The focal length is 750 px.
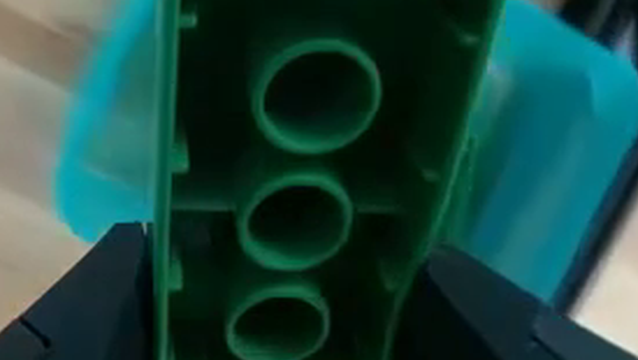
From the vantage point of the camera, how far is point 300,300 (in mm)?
100

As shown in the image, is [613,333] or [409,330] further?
[613,333]

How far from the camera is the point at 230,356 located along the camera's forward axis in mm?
101

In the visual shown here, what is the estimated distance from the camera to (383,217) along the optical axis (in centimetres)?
9.3

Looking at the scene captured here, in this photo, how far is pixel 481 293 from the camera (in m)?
0.09

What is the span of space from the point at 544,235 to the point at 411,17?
10.62 inches

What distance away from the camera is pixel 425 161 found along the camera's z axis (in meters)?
0.09

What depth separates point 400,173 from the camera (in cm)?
9.0

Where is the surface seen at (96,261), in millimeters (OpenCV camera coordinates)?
(-27, 10, 88)

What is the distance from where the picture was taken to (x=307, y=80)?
85 millimetres

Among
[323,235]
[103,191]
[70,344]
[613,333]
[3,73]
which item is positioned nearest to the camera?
[70,344]

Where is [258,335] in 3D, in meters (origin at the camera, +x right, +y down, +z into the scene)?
(-0.008, 0.020, 0.098)

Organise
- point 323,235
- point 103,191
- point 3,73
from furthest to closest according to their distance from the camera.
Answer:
point 103,191
point 3,73
point 323,235

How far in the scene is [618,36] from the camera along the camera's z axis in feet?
1.12

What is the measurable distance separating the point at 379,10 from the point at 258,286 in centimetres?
3.5

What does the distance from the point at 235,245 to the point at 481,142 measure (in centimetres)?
26.7

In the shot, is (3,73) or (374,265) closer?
(374,265)

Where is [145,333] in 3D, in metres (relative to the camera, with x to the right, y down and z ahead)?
(-0.021, 0.018, 0.090)

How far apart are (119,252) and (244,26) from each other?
3.2cm

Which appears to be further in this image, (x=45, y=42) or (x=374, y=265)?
(x=45, y=42)

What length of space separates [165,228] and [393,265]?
28mm

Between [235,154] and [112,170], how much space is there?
0.20 m

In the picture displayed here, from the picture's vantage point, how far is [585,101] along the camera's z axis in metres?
0.31
